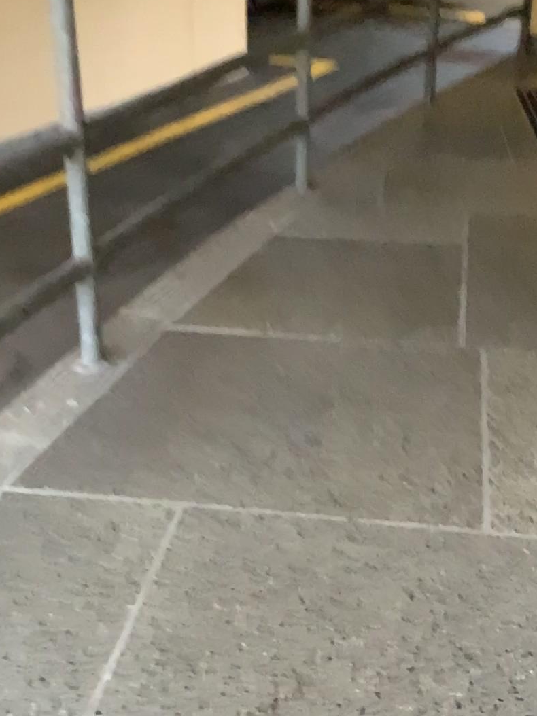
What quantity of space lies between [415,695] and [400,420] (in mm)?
703

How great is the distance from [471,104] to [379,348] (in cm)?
221

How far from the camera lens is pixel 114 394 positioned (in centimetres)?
208

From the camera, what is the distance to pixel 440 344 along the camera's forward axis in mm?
2288

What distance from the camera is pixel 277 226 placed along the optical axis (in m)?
3.00

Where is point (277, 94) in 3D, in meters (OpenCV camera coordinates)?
(0.03, -0.72, 2.97)

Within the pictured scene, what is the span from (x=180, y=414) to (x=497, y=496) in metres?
0.59

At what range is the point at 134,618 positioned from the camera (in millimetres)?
1495

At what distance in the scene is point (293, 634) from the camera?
146 cm

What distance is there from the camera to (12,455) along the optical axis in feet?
6.18

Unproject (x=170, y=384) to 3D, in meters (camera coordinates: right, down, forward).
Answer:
(-0.19, 0.05, 2.12)

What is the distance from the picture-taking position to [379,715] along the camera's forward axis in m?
1.32

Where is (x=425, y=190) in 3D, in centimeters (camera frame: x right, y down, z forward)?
(48, -51, 334)

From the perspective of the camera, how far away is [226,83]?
2.65 metres

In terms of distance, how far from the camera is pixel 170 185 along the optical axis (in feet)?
8.17
